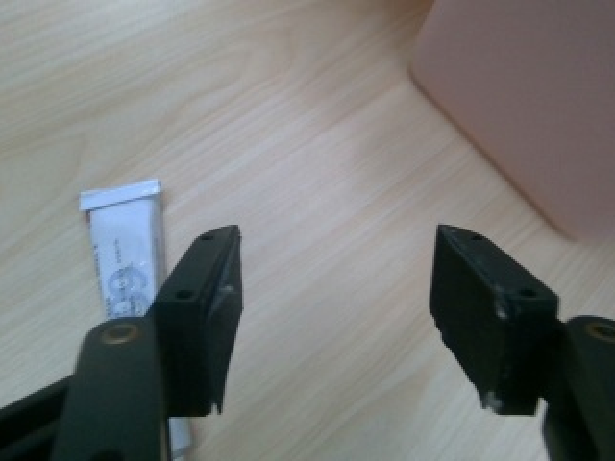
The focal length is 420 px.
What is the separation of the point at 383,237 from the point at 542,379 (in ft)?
0.422

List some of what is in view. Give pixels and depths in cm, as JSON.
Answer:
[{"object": "tube", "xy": [125, 267], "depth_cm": 16.3}]

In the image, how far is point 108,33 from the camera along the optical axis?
0.678ft

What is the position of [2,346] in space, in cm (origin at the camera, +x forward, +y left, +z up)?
(15.4, 11.6, -4.4)

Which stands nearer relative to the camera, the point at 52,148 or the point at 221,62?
the point at 52,148

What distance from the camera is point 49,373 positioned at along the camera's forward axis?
0.154 m

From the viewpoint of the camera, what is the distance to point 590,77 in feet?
0.529

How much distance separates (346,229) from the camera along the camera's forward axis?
0.198 meters

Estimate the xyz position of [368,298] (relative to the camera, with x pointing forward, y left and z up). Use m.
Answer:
(0.189, -0.027, -0.031)

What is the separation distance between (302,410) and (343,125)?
13.7 centimetres

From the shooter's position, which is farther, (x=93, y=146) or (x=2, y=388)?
(x=93, y=146)

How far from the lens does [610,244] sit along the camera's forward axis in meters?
0.225

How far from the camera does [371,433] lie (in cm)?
17.0

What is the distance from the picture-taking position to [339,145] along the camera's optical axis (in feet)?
0.696

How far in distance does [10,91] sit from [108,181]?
6.5 cm

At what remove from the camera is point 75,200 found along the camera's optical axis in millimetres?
177

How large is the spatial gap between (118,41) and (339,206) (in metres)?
0.139

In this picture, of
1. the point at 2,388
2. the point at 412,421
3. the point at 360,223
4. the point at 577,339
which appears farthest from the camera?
the point at 360,223
